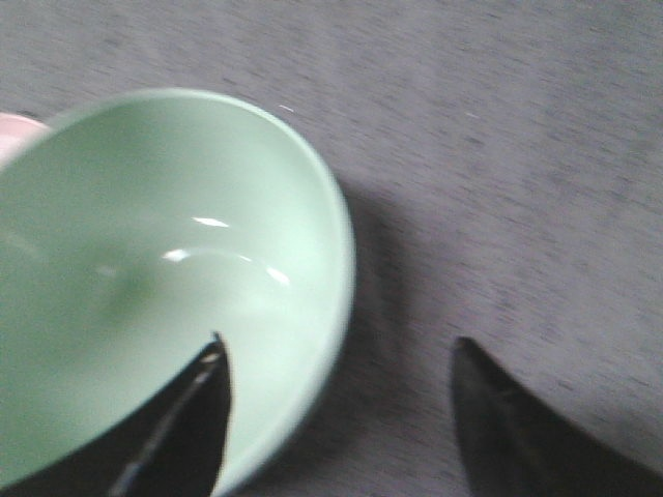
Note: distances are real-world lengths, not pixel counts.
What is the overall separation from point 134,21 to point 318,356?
0.41 meters

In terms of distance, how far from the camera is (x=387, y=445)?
253 mm

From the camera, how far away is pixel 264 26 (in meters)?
0.44

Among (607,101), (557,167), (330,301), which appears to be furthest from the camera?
(607,101)

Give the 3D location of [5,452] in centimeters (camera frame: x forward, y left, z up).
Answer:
(21.5, 13.9, -9.1)

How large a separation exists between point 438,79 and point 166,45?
24.2cm

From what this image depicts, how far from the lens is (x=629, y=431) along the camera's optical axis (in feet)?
0.80

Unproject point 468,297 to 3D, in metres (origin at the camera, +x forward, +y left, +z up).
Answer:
(0.288, -0.075, -0.034)

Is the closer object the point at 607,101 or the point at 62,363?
the point at 62,363

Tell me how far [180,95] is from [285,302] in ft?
0.40

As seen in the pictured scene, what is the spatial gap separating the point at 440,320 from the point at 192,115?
173 mm

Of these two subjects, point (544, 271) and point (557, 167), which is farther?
point (557, 167)

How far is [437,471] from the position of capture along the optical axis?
24.4cm

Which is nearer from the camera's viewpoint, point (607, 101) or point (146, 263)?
point (146, 263)

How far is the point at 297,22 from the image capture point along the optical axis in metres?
0.44

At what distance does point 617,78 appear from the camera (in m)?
0.36

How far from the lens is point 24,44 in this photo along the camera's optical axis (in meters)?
0.48

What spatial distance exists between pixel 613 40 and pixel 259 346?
334mm

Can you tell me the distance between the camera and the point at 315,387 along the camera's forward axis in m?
0.19

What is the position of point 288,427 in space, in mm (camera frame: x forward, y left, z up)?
(184, 17, -69)

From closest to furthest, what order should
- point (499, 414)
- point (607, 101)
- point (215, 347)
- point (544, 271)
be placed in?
point (499, 414) → point (215, 347) → point (544, 271) → point (607, 101)

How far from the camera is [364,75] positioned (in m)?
0.40

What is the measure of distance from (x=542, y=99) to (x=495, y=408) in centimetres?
32.2
